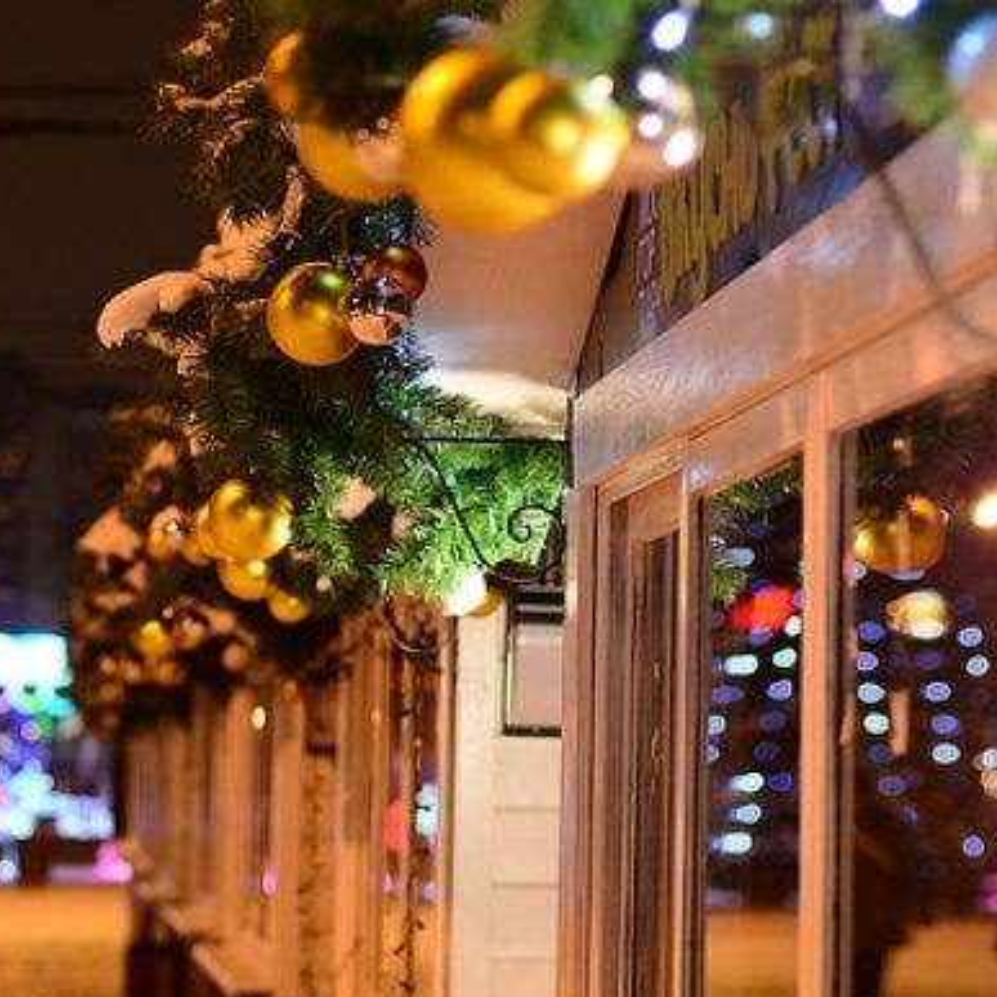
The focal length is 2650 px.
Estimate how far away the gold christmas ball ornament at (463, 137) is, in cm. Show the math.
Opposite edges: (443, 53), (498, 236)
True size ~ 23.0 cm
Size in pixels = sqrt((498 - 443)**2 + (236 - 53)**2) = 191 px
Distance = focal length * true size / size in pixels = 2650 * 23.0 / 191 = 319.1 cm
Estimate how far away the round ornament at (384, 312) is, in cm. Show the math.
Opposite edges: (380, 276), (380, 347)
True size ~ 15.1 cm
Size in pixels = 347 - 276 = 71 px
Distance = focal length * true size / size in pixels = 2650 * 15.1 / 71 = 563.6 cm
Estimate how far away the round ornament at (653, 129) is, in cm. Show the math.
Opposite edges: (658, 70), (628, 189)
True size ~ 15.8 cm
Size in pixels = sqrt((658 - 628)**2 + (189 - 70)**2) = 123 px
Distance = focal length * true size / size in pixels = 2650 * 15.8 / 123 = 340.4 cm
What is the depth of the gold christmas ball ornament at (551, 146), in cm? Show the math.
Opposite edges: (490, 106), (618, 167)
True size ~ 16.8 cm
Size in pixels = sqrt((618 - 490)**2 + (167 - 106)**2) = 142 px
Distance = focal length * true size / size in pixels = 2650 * 16.8 / 142 = 313.5 cm
